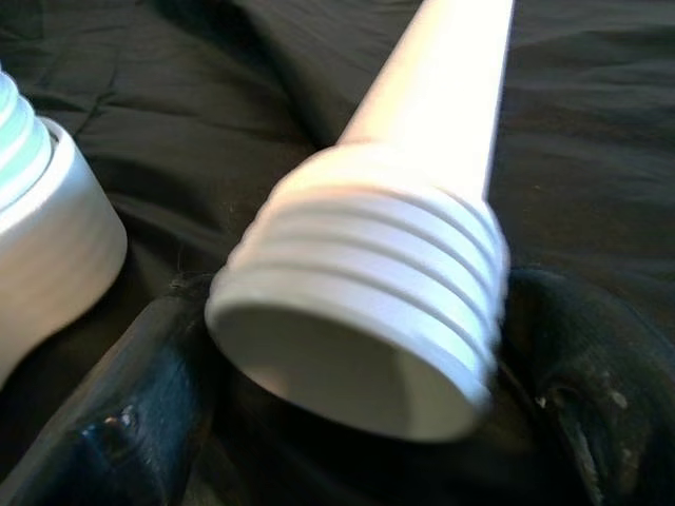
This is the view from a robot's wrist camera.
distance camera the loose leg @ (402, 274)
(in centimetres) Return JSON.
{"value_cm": 5.9}
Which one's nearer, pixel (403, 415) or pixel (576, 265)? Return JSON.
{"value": "pixel (403, 415)"}
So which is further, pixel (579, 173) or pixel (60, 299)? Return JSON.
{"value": "pixel (579, 173)"}
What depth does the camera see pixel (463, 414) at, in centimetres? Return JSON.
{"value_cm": 6.7}
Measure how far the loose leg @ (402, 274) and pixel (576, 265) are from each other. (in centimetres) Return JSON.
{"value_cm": 6.4}
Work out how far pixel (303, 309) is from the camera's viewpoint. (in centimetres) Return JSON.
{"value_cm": 5.8}
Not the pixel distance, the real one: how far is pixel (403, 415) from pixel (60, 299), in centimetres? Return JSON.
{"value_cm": 8.1}
